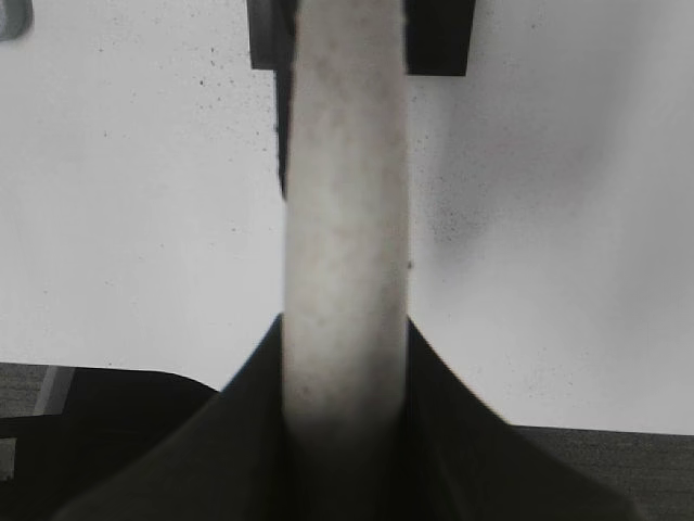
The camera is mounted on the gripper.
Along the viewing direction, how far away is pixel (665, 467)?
130.6 cm

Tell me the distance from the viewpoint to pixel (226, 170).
22.3 cm

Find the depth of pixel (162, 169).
22.5 cm

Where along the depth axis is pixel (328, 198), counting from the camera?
7.8 cm

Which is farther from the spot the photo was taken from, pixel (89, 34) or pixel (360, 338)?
pixel (89, 34)

